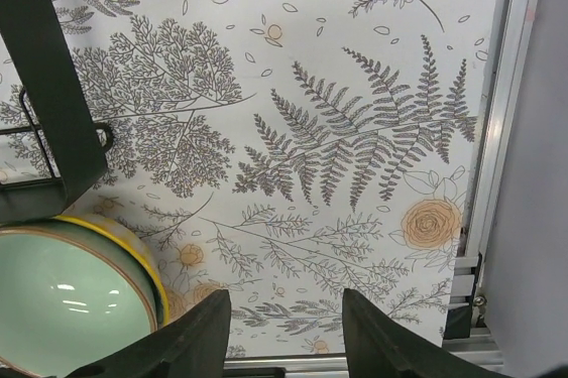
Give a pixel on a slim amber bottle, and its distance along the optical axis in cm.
not visible
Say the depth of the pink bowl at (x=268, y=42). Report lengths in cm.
not visible
How far must the jaws travel forward to reach the level of the pale green bowl at (x=46, y=297) (cm)?
about 6.1 cm
